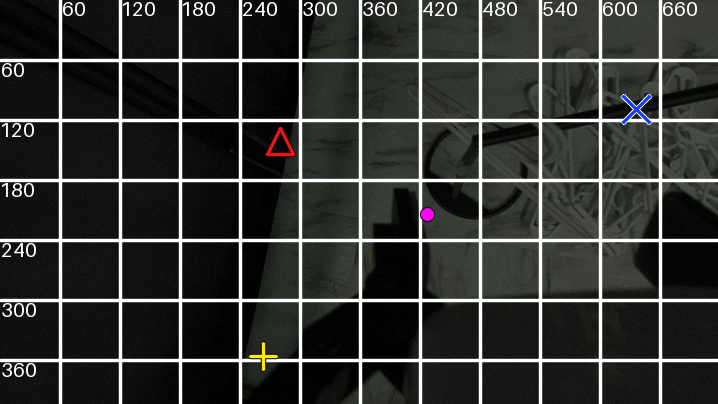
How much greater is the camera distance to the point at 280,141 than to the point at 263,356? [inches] 7.0 inches
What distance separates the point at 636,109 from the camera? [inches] 12.4 inches
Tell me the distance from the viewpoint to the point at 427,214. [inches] 26.6 inches
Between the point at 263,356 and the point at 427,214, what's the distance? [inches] 14.4 inches
